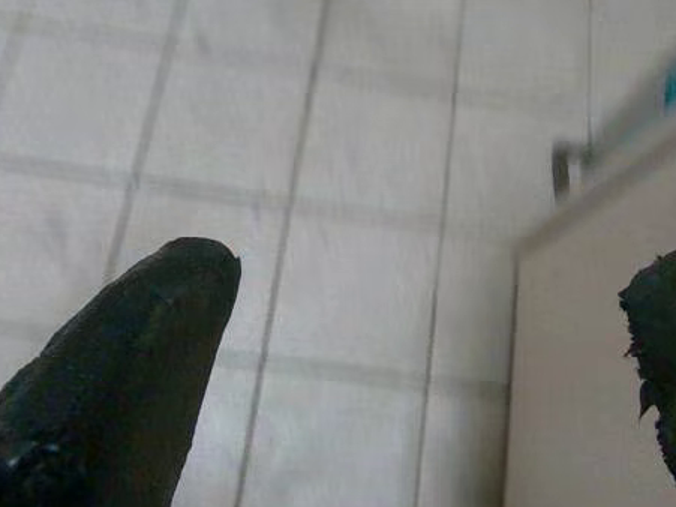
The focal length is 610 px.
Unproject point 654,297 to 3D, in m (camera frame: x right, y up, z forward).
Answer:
(0.049, -0.007, 0.090)

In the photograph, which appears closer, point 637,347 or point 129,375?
point 129,375

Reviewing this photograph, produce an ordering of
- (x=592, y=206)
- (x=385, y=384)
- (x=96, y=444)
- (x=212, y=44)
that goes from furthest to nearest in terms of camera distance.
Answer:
1. (x=212, y=44)
2. (x=385, y=384)
3. (x=592, y=206)
4. (x=96, y=444)

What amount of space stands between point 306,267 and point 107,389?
2.332 ft

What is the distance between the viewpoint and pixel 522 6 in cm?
87.2

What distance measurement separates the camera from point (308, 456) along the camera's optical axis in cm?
72.4

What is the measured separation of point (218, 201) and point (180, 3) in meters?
0.307

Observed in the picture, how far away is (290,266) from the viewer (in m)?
0.777

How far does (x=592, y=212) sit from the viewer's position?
49.8cm

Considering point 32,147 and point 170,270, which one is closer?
point 170,270

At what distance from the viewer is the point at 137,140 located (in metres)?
0.813

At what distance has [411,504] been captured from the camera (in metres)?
0.712

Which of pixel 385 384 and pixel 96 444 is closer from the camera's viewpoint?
pixel 96 444

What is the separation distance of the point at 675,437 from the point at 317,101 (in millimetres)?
791

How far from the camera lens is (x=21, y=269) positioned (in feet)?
2.523

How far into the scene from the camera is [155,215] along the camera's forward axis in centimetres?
78.9

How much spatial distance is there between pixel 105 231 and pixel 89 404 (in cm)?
76.6

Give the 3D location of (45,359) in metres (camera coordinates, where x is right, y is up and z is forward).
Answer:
(-0.032, -0.011, 0.070)

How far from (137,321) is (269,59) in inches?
32.54

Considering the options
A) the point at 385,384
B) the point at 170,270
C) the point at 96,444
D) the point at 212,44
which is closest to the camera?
the point at 96,444

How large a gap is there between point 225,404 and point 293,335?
0.110 meters

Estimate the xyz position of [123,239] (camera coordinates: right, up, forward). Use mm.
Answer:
(-266, 19, 781)

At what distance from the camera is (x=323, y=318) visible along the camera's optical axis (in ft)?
2.500
